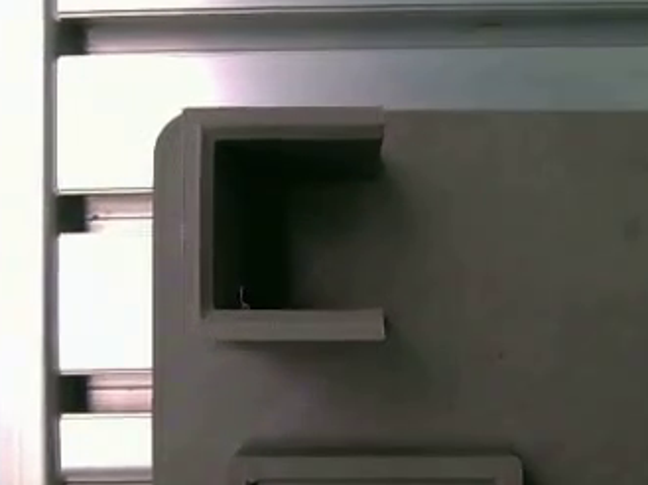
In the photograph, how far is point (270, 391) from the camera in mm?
164

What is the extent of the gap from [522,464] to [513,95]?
0.263 ft

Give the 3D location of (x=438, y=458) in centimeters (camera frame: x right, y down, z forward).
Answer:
(2.3, 4.3, 15.2)

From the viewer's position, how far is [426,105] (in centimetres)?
17.4

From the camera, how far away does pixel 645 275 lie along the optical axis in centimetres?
16.3

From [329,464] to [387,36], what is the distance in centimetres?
9.5

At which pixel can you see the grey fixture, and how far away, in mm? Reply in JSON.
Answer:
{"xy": [601, 393], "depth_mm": 161}

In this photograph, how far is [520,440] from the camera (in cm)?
16.1

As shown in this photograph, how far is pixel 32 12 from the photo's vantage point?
0.179 metres

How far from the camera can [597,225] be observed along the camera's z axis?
0.539 feet

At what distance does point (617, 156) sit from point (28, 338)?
0.441 ft

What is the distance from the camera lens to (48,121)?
177mm

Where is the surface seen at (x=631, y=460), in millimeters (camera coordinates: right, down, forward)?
(65, 46, 160)

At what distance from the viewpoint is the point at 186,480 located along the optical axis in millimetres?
163

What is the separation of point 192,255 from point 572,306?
83 mm
